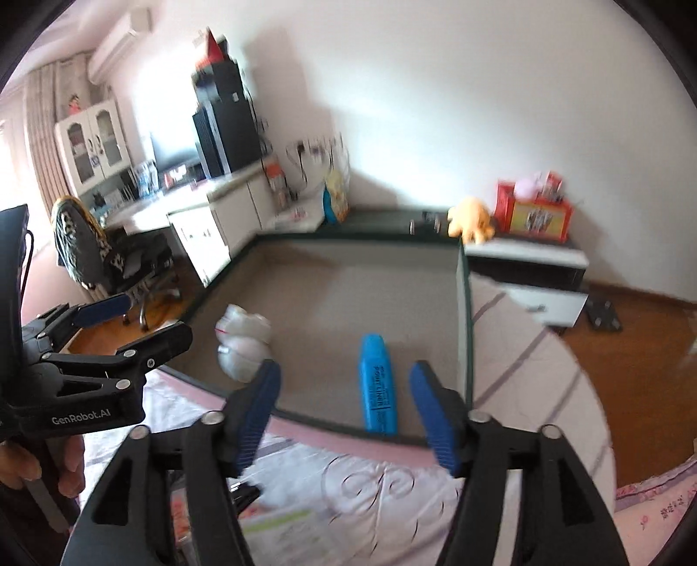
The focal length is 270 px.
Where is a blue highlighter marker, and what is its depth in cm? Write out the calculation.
Location: (377, 392)
Endpoints: (359, 387), (395, 383)
Size in the image = √((395 - 359)² + (387 - 383)²) = 36 px
True size ≈ 2.9 cm
Depth = focal length × true size / size in the image = 270 × 2.9 / 36 = 21.8 cm
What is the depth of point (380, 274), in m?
0.34
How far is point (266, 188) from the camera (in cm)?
122.4
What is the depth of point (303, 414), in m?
0.21
